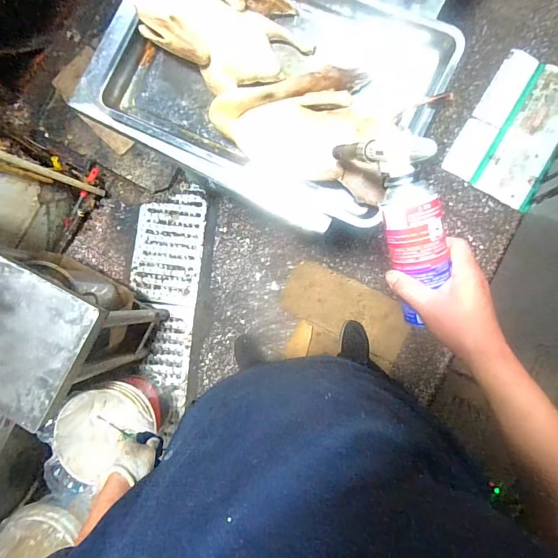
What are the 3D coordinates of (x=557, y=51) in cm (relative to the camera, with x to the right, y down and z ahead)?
(110.1, -90.1, 149.8)

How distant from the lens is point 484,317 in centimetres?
40.9

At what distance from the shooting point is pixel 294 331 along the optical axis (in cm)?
143.2

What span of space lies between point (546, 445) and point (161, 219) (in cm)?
142.9

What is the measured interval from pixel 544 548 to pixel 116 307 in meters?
1.17

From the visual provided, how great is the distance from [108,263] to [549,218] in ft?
5.28

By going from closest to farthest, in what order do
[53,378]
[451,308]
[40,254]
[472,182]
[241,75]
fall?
[451,308]
[241,75]
[53,378]
[40,254]
[472,182]

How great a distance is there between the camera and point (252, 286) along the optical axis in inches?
57.63

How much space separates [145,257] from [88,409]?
0.60 metres

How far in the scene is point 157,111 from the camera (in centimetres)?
73.8

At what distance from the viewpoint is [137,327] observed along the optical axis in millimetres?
1274

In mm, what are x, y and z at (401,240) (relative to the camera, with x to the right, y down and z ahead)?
(143, -46, 444)

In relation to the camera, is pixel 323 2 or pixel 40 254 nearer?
pixel 323 2

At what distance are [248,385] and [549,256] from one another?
122.4 centimetres

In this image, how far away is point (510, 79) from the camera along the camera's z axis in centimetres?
146.2

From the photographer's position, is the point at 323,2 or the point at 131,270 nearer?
the point at 323,2

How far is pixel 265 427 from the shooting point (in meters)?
0.32

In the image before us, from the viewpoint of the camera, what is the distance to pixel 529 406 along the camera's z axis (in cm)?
38.1

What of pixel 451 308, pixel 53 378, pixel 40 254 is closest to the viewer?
pixel 451 308

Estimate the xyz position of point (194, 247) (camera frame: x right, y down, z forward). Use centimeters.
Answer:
(-35.1, -12.8, 150.0)

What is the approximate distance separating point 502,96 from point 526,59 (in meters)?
0.16

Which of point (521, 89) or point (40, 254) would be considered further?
point (521, 89)

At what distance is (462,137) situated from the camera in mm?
1477
